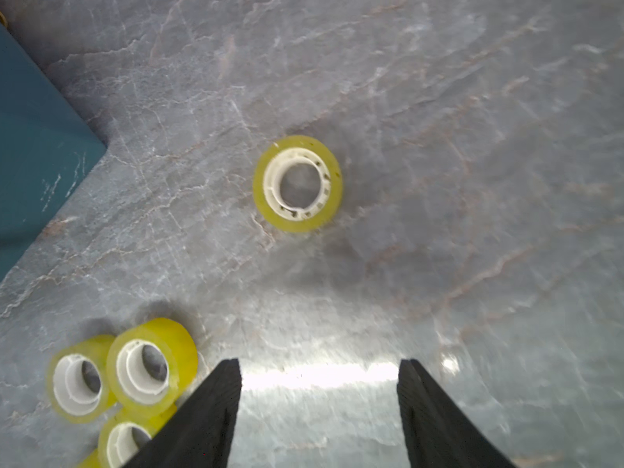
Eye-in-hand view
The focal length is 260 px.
Operator: Up or down, and how much, to bring the fingers in line with the yellow-green tape roll at (295, 150) in the wrist camera picture, in m? No need to be exact.
Robot: 0.06m up
Operator: Teleop check — nudging the hand 0.05m forward, would it still be short of the yellow-green tape roll at (295, 150)?
Robot: yes
Operator: Is the yellow-green tape roll at (295, 150) sitting left or right of the fingertips?
Robot: left
